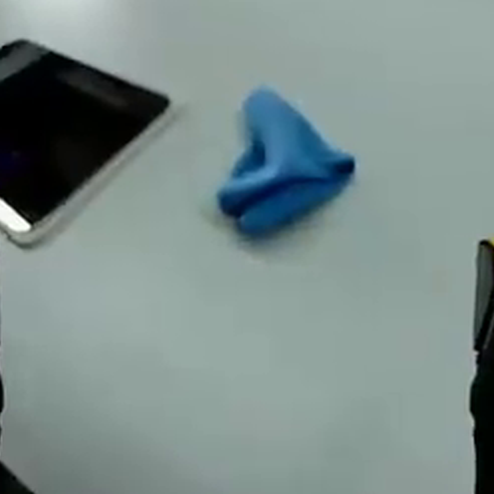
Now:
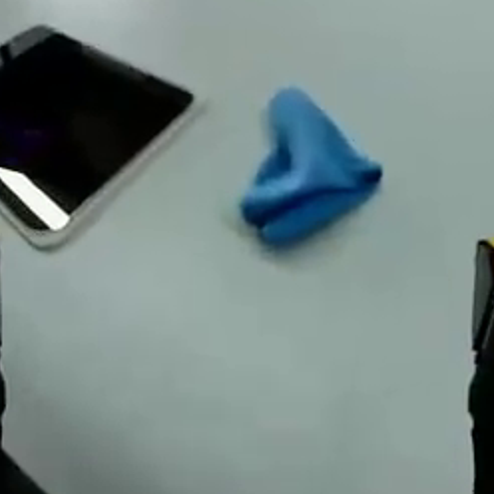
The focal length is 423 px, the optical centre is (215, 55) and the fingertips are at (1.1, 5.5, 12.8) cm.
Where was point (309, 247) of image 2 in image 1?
[286, 238]
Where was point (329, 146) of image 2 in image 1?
[303, 141]
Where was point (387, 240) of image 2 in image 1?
[363, 229]
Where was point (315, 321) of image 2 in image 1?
[295, 308]
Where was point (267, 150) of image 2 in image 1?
[243, 148]
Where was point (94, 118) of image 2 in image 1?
[74, 123]
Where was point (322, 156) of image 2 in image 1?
[295, 150]
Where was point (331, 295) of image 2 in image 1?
[310, 283]
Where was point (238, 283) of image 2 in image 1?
[217, 277]
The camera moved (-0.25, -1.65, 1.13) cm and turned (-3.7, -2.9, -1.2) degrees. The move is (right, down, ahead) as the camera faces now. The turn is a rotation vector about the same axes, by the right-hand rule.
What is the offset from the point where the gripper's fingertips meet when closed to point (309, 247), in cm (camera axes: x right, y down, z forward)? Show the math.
In image 1: (286, 238)
Lens distortion: too large to triangulate
Depth ≈ 21.0 cm
Right of the camera ≈ 5.1 cm
Down from the camera ≈ 10.5 cm
Offset = (right, down, depth) − fingertips = (5.1, 10.5, 21.0) − (1.1, 5.5, 12.8) = (4.0, 5.0, 8.2) cm
Between the fingers? no
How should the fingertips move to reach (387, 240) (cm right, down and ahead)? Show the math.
In image 1: (363, 229)
Lens distortion: too large to triangulate
Depth ≈ 20.7 cm
Right of the camera ≈ 9.6 cm
Down from the camera ≈ 10.3 cm
Offset = (right, down, depth) − fingertips = (9.6, 10.3, 20.7) − (1.1, 5.5, 12.8) = (8.5, 4.8, 7.9) cm
Between the fingers? no
